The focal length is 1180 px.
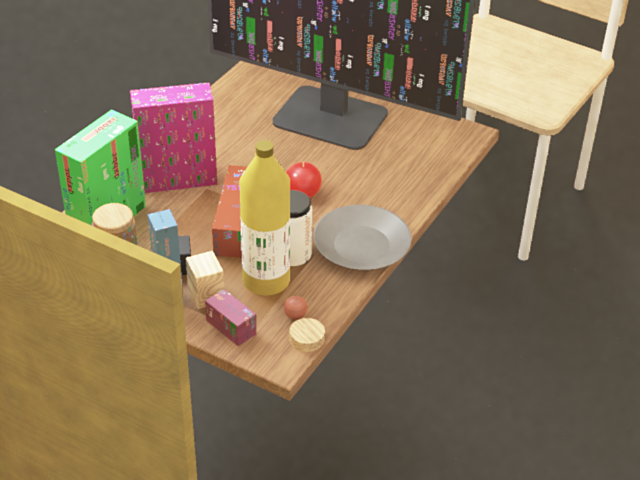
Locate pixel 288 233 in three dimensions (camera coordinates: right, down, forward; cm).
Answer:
(-5.6, -1.2, 211.2)

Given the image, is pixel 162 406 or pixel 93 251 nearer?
pixel 93 251

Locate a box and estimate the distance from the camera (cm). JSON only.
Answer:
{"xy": [176, 136], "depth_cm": 231.1}

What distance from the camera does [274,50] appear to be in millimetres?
2537

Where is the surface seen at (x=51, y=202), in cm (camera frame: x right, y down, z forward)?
(-78.5, -11.0, 345.7)

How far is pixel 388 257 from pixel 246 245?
294 millimetres

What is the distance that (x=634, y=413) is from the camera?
2899 mm

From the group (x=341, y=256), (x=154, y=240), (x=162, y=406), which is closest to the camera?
(x=162, y=406)

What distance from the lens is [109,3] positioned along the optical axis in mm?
4306

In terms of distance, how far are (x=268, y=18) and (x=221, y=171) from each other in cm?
34.2

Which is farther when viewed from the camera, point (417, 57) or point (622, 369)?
point (622, 369)

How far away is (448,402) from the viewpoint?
9.559 feet

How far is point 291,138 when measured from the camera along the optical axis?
8.319 ft

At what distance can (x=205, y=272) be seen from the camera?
2.103 metres

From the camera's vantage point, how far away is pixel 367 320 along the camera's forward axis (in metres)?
3.120

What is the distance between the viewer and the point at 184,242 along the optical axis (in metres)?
2.198

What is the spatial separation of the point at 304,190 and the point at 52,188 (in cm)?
139.2

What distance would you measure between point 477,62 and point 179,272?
75.48 inches
